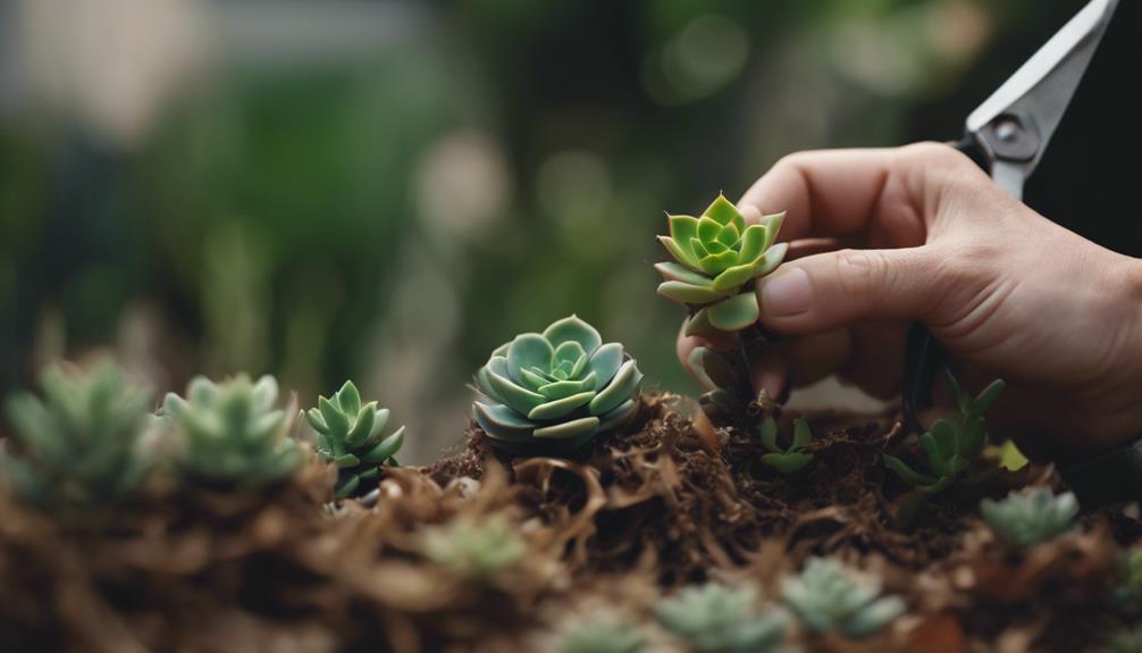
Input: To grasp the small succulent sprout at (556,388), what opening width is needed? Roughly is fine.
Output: Around 5 cm.
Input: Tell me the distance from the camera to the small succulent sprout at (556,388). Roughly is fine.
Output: Around 46 cm.
